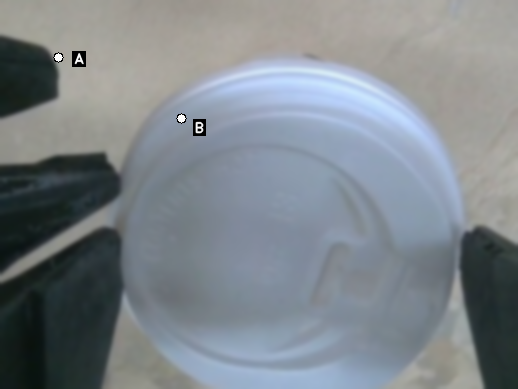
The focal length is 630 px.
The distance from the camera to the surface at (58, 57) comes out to 25.3 cm.
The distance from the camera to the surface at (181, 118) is 14.0 cm.
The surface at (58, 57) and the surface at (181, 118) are 13.4 cm apart.
